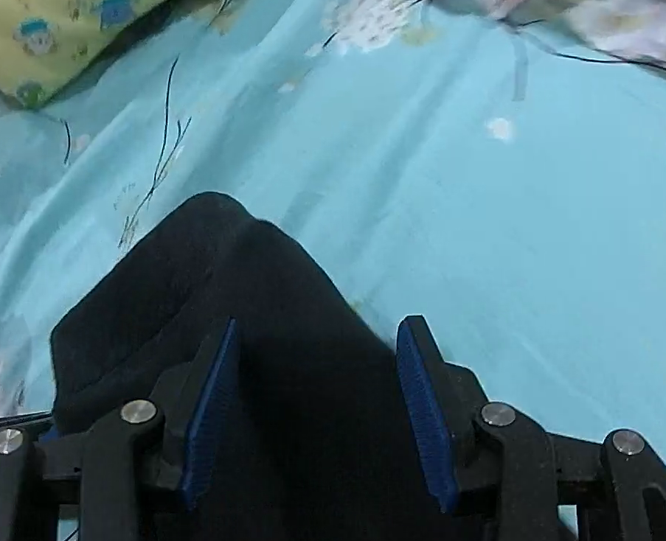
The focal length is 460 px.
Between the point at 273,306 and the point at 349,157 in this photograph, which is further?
the point at 349,157

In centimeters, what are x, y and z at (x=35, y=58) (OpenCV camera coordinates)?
(-20.9, -14.1, 24.0)

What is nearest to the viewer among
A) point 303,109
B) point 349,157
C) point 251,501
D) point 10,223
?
point 251,501

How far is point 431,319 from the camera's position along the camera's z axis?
0.155 metres

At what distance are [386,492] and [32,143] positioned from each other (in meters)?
0.315

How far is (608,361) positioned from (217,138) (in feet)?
0.637

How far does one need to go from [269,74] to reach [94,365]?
16.1 cm

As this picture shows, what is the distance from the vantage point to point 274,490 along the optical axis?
0.126 metres

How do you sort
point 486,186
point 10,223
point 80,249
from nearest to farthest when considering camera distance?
1. point 486,186
2. point 80,249
3. point 10,223

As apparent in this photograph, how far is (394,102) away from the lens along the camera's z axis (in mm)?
193

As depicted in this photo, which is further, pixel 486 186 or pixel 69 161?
pixel 69 161

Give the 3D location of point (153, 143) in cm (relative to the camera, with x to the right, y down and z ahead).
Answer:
(-10.9, -7.5, 25.2)

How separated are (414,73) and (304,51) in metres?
0.062

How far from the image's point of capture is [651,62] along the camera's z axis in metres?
0.144

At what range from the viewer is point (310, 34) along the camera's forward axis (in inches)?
8.52

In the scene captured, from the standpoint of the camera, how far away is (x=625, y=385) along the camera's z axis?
0.118m

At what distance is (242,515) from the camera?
0.126 metres

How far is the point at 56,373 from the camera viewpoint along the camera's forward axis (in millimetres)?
160

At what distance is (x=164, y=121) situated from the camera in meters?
0.252

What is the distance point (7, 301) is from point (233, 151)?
0.202 m

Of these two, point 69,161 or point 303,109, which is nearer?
point 303,109

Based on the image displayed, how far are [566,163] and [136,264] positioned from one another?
0.167 meters

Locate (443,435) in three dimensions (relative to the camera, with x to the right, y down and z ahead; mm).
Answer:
(20, 31, 78)
